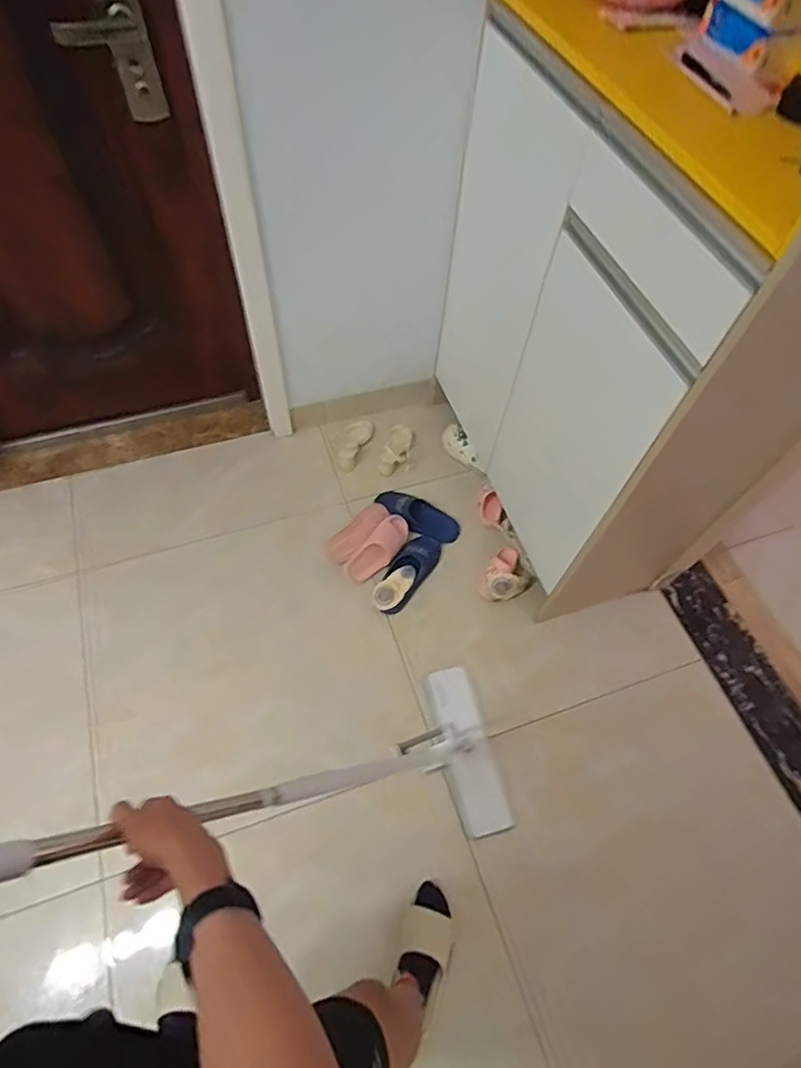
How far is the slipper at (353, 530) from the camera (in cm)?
161.8
